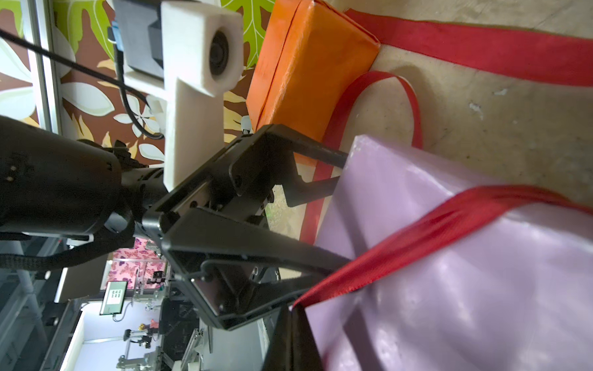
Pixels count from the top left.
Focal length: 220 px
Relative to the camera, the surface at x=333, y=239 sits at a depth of 11.5 cm.
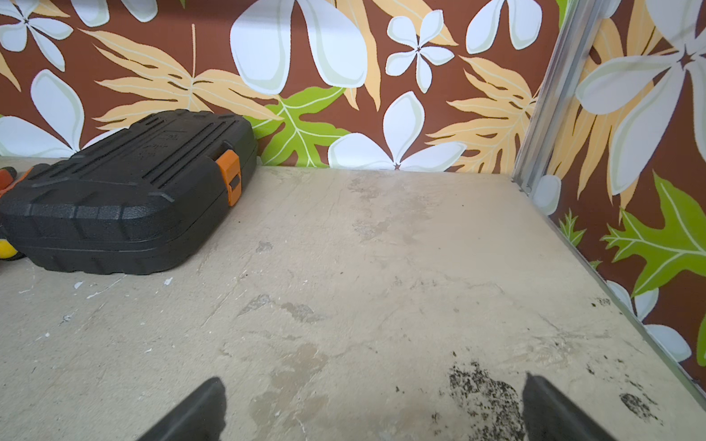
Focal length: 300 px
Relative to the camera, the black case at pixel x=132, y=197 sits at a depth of 26.1 cm.
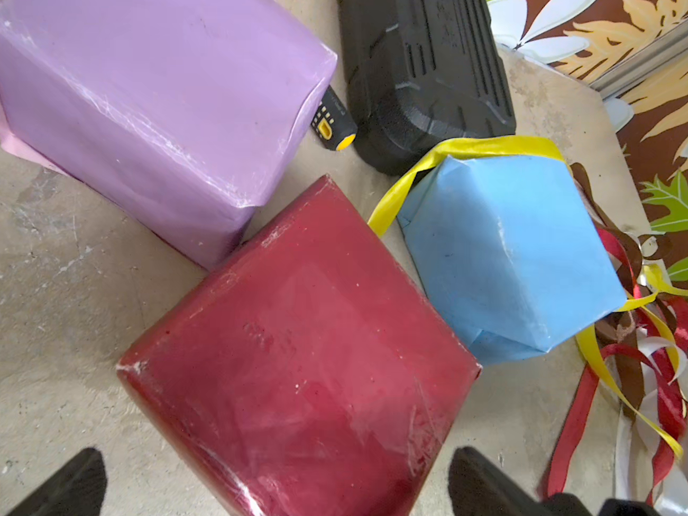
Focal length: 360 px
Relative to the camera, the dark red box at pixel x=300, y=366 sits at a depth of 15.4 cm.
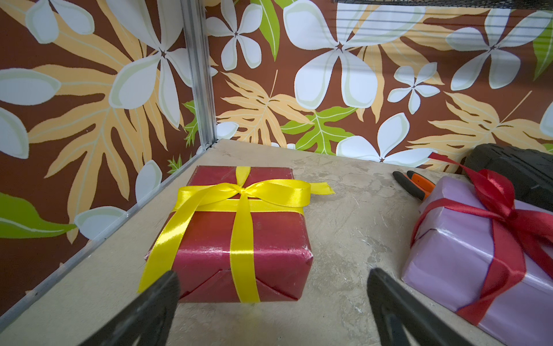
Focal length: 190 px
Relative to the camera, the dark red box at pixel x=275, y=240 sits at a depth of 17.0 cm.
